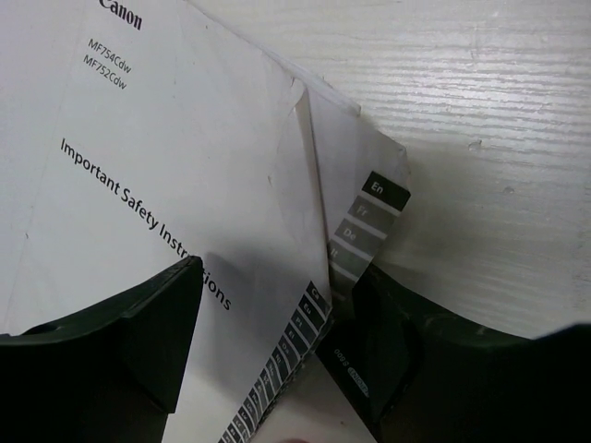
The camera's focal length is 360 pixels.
Does the booklet at (167, 138) fall at a range of less than 10 cm from the camera? -> No
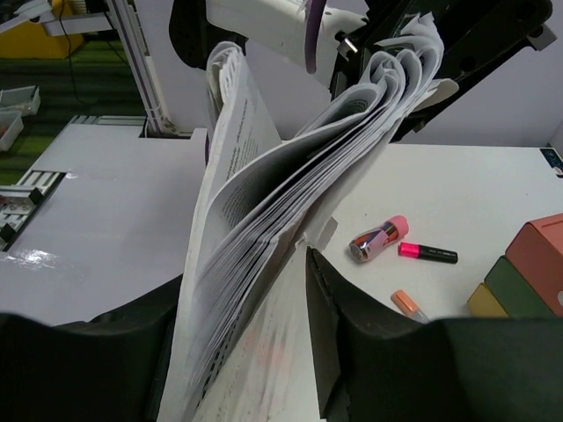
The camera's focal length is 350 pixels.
Does the surface at (416, 178) fall at a range of less than 30 cm from the camera? -> No
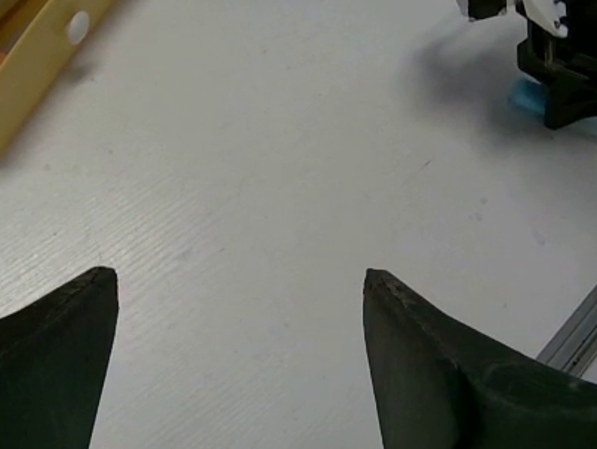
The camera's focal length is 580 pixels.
Does the surface at (483, 54) fall at a range of less than 82 cm from the camera? -> Yes
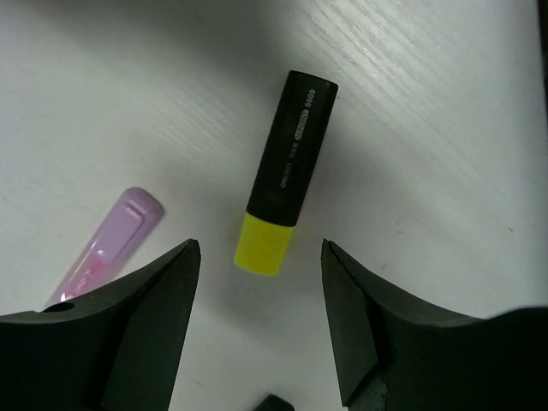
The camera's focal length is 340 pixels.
Does the yellow highlighter at (285, 163) fall at a range of less than 7.9 cm from the camera? -> No
